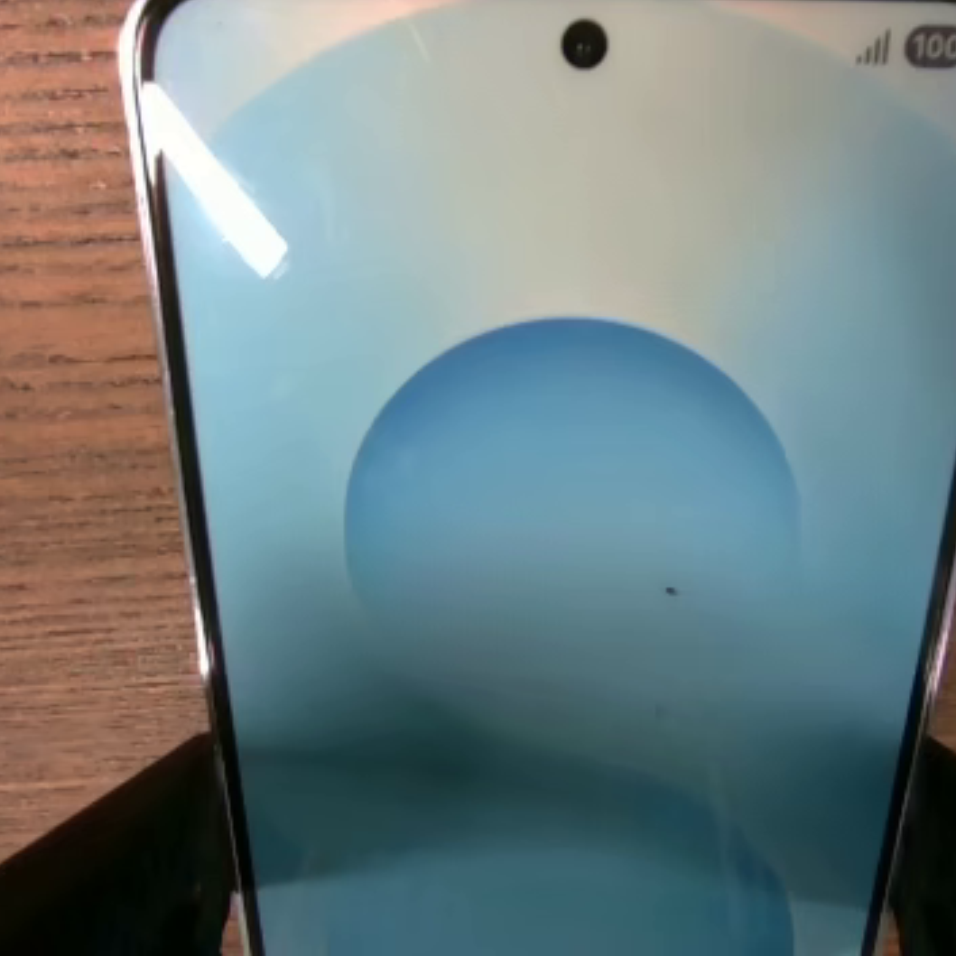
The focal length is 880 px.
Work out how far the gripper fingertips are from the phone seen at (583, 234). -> 5.9 centimeters
